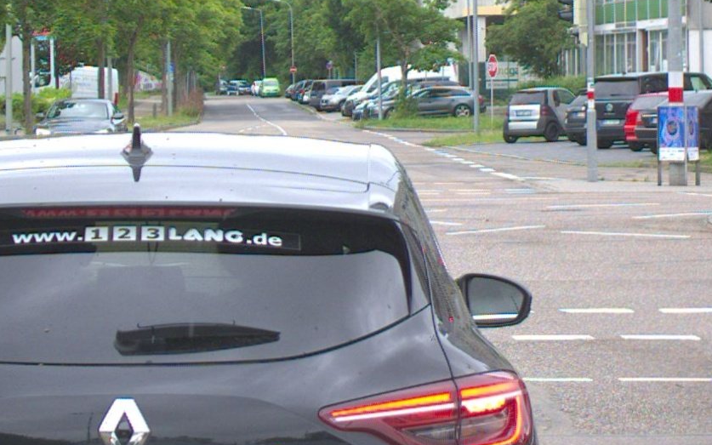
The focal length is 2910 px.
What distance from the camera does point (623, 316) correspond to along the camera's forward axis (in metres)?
20.3

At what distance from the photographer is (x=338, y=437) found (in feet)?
17.4

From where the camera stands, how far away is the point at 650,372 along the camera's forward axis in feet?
54.8

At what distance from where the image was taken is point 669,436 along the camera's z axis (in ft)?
44.8

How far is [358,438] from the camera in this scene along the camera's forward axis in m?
5.40

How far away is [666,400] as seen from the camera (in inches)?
596

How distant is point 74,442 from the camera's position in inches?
210

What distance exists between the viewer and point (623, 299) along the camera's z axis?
21633 millimetres

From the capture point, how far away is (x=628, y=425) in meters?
14.0
